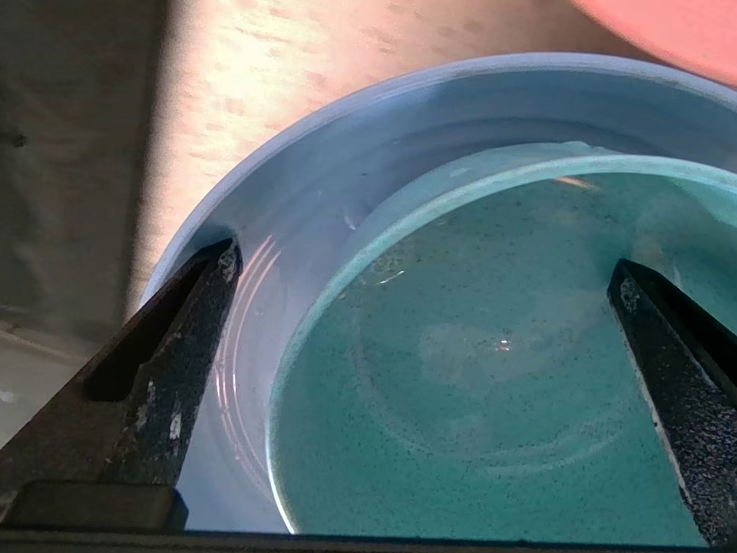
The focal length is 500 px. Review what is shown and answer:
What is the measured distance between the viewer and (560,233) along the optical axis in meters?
0.132

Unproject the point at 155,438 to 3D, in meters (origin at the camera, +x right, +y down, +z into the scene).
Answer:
(-0.036, 0.028, 0.085)

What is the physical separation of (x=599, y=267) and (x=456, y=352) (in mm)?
47

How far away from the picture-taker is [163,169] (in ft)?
0.445

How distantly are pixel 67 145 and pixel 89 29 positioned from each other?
30 mm

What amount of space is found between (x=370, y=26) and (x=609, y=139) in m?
0.066

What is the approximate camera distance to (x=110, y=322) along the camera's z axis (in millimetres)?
157

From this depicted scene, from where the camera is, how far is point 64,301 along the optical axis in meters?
0.154

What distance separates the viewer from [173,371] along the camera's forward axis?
0.305ft

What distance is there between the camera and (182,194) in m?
0.139

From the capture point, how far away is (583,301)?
0.142m

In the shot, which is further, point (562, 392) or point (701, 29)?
point (562, 392)

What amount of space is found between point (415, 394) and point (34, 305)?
0.120m

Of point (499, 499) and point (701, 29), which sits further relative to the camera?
point (499, 499)

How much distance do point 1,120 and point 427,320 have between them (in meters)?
0.124

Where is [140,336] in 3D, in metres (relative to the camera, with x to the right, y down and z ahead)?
(-0.042, 0.011, 0.092)

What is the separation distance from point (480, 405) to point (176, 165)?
11.3 cm

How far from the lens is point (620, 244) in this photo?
13.2 centimetres

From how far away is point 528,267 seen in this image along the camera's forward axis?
13.7 centimetres

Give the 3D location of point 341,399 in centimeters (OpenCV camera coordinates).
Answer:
(-0.8, 3.5, 14.2)
